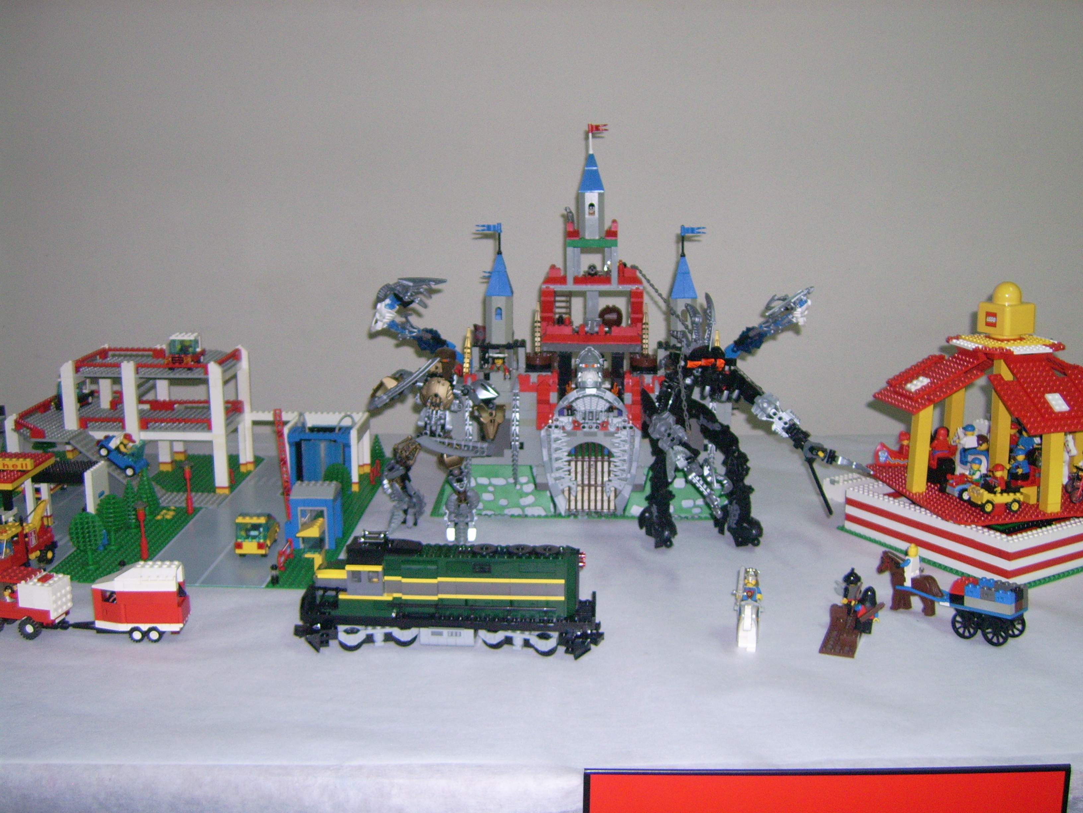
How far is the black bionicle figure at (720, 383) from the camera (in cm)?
141.8
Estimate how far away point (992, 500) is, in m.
1.329
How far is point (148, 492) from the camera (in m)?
1.473
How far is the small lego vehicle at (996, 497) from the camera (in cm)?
134.3
